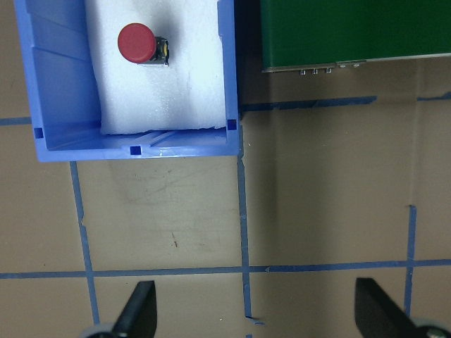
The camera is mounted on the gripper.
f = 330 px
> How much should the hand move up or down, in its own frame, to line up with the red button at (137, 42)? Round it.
0.17 meters up
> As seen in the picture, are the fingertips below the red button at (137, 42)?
yep
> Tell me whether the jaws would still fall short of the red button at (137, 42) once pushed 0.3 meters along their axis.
nope
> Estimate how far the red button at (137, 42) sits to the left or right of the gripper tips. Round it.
0.10 meters to the left
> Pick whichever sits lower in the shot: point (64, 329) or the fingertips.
point (64, 329)
